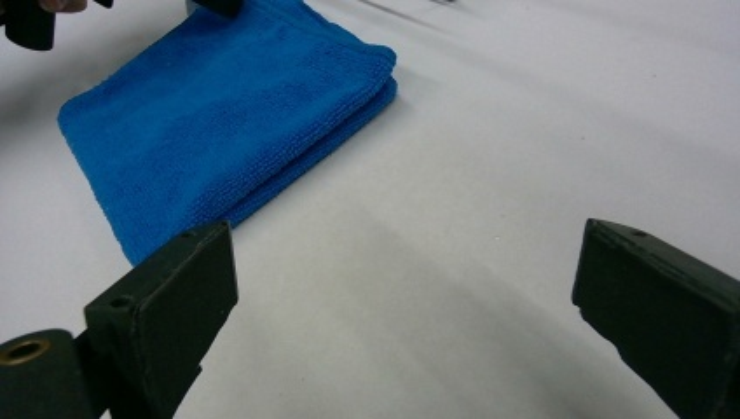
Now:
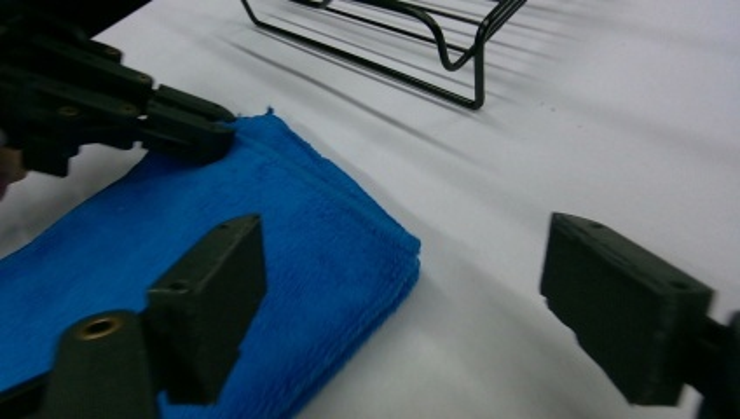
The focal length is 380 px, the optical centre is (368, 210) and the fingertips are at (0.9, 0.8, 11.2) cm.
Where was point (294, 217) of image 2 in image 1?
[307, 56]
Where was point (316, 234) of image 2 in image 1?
[323, 65]
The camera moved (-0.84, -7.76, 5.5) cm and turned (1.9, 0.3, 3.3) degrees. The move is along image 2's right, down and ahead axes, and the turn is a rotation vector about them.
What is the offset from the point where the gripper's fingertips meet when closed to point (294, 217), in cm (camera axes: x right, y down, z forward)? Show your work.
Same point in image 1: (307, 56)
Lens distortion: small
Without the rotation = (307, 56) rotated by (-1.9, -0.3, -3.3) degrees = (297, 74)
Shift in y = 74 - 217 = -143 px
Pixels from centre = 74 - 210 = -136 px
Depth = (focal length · move down - pixels from centre · move ahead) / shift = (380 · (-7.76) - (-136) · 5.5) / (-143) = (-2948.8 - (-748)) / (-143) = -2200.8 / (-143) = 15.4 cm
Right of the camera = (x - centre x) · depth / focal length = (294 - 368) · 15.4 / 380 = -3.0 cm
Down from the camera = (y - centre y) · depth / focal length = (217 - 210) · 15.4 / 380 = 0.3 cm
Offset = (right, down, depth) - fingertips = (-3.0, 0.3, 15.4) - (0.9, 0.8, 11.2) = (-3.9, -0.5, 4.2) cm
Would the fingertips close on that exact spot? no
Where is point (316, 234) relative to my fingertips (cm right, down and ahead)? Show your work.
Same point in image 1: (323, 65)
Lens distortion: small
Without the rotation = (323, 65) rotated by (-1.9, -0.3, -3.3) degrees = (314, 82)
Shift in y = 82 - 234 = -152 px
Pixels from centre = 82 - 210 = -128 px
Depth = (focal length · move down - pixels from centre · move ahead) / shift = (380 · (-7.76) - (-128) · 5.5) / (-152) = (-2948.8 - (-704)) / (-152) = -2244.8 / (-152) = 14.8 cm
Right of the camera = (x - centre x) · depth / focal length = (316 - 368) · 14.8 / 380 = -2.0 cm
Down from the camera = (y - centre y) · depth / focal length = (234 - 210) · 14.8 / 380 = 0.9 cm
Offset = (right, down, depth) - fingertips = (-2.0, 0.9, 14.8) - (0.9, 0.8, 11.2) = (-2.9, 0.1, 3.6) cm
Would the fingertips close on that exact spot? no
